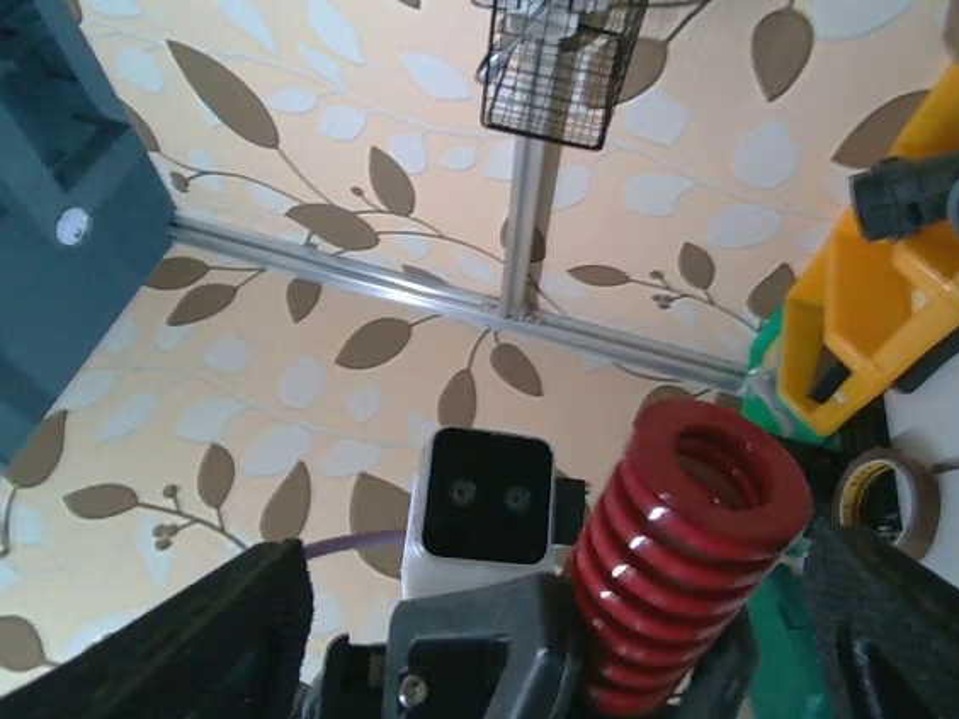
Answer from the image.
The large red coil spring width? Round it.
0.03 meters.
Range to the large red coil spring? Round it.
0.10 meters.
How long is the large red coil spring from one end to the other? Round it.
0.05 meters.
